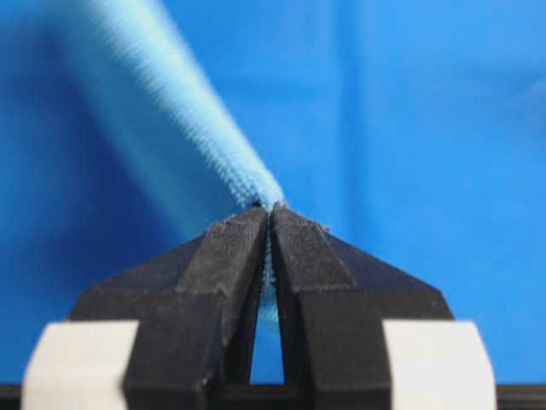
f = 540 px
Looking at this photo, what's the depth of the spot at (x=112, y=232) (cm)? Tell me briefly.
Roughly 32.0 centimetres.
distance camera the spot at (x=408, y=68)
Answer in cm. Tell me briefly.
Depth: 36.6 centimetres.
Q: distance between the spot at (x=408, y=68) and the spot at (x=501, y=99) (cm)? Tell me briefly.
Estimated: 6.5 centimetres.
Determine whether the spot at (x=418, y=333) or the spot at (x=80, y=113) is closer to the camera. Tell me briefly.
Going with the spot at (x=418, y=333).
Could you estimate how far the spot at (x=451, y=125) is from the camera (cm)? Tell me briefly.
35.4 centimetres.
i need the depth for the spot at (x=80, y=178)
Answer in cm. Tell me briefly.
The depth is 33.0 centimetres.
